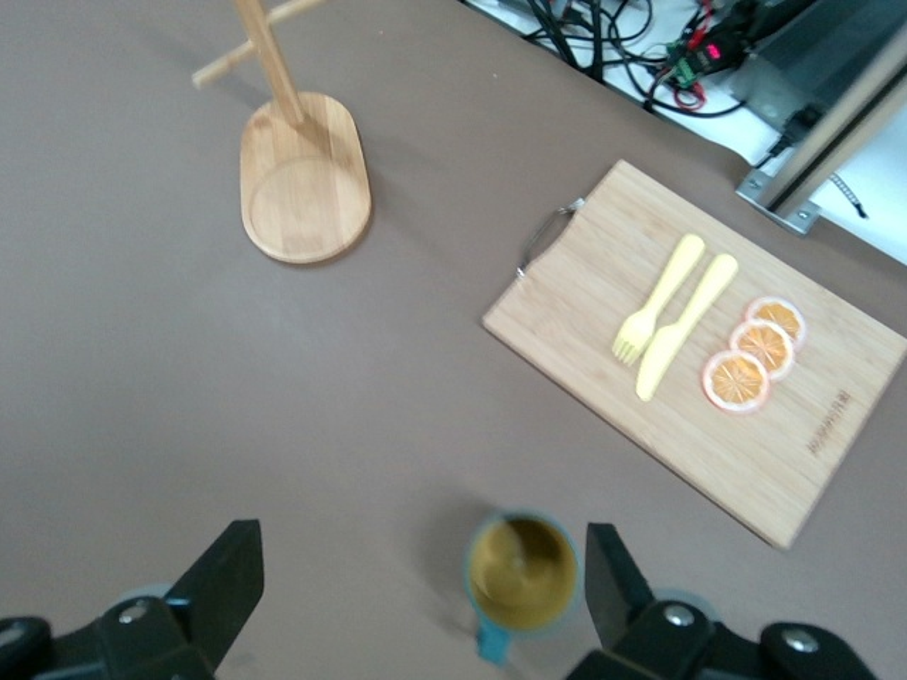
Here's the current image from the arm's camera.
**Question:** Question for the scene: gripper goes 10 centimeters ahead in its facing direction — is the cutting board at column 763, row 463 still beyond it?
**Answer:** yes

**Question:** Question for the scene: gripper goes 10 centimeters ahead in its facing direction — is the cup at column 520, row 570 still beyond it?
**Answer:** yes

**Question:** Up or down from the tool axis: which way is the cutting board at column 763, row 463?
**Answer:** You'd move down.

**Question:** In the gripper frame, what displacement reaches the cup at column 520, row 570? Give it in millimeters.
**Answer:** The gripper should go 59 millimeters right, 138 millimeters down and 257 millimeters forward.

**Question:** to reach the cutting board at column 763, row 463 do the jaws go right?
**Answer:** yes

